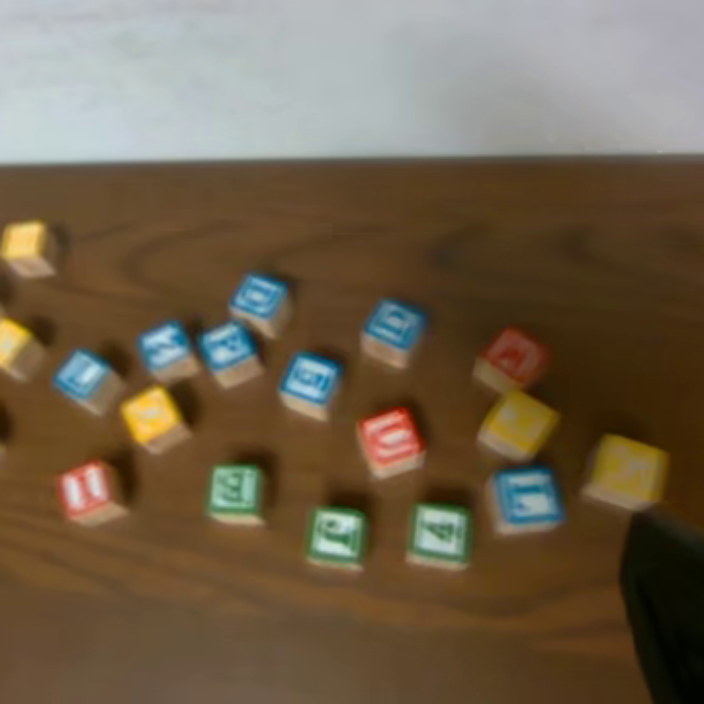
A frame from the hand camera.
[INFO] the yellow cube at pixel [151, 411] from gripper fingertips: 33.0 cm.
[INFO] measured fingertip distance to the fish-picture cube at pixel [519, 423]: 31.3 cm.
